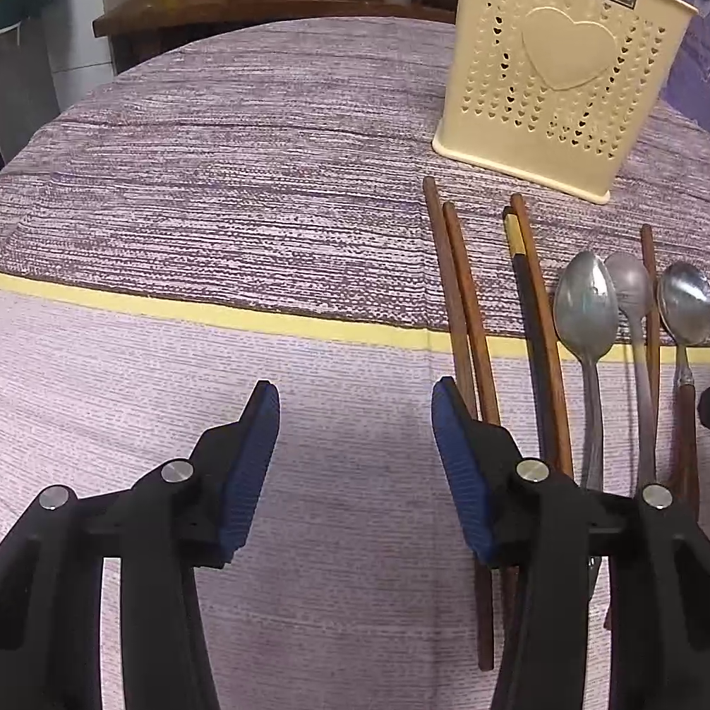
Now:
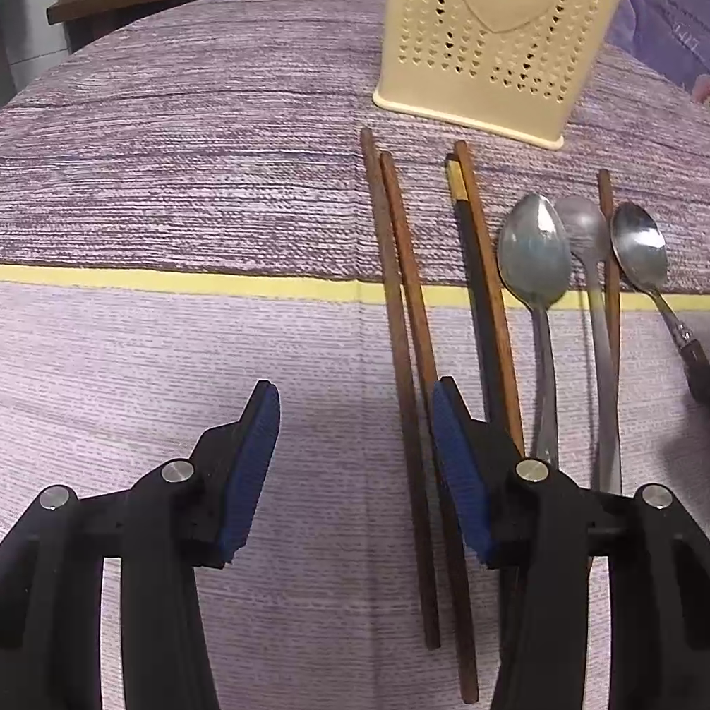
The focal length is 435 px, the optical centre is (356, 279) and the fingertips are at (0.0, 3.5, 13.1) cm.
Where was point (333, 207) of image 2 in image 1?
[401, 254]
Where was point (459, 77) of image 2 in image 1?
[518, 131]
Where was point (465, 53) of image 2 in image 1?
[525, 108]
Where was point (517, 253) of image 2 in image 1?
[571, 308]
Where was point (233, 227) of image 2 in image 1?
[305, 269]
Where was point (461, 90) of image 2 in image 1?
[519, 143]
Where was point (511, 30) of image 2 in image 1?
[570, 89]
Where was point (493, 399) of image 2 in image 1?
[547, 444]
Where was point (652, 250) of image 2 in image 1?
[696, 310]
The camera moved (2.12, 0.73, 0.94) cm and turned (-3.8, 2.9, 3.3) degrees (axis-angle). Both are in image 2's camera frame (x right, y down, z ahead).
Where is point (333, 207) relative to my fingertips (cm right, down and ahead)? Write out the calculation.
Same point in image 1: (401, 254)
Lens distortion: small
Without the rotation = (401, 254) rotated by (3.8, -2.9, -3.3) degrees = (377, 223)
Shift in x = 377 - 333 = 44 px
Pixels from centre = 377 - 356 = 21 px
Depth = (focal length × move right - pixels from centre × move ahead) / shift = (435 × 2.12 - 21 × 0.94) / 44 = (922.2 - 19.74) / 44 = 902.46 / 44 = 20.5 cm
Right of the camera = (x - centre x) × depth / focal length = (333 - 356) × 20.5 / 435 = -1.1 cm
Down from the camera = (y - centre y) × depth / focal length = (207 - 279) × 20.5 / 435 = -3.4 cm
Offset = (right, down, depth) - fingertips = (-1.1, -3.4, 20.5) - (0.0, 3.5, 13.1) = (-1.1, -6.9, 7.4) cm
Would the fingertips close on that exact spot? no
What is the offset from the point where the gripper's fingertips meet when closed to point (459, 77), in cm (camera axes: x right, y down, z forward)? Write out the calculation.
Same point in image 1: (518, 131)
Lens distortion: too large to triangulate
Depth ≈ 24.3 cm
Right of the camera ≈ 6.4 cm
Down from the camera ≈ -12.5 cm
Offset = (right, down, depth) - fingertips = (6.4, -12.5, 24.3) - (0.0, 3.5, 13.1) = (6.4, -16.0, 11.2) cm
Would the fingertips close on that exact spot? no
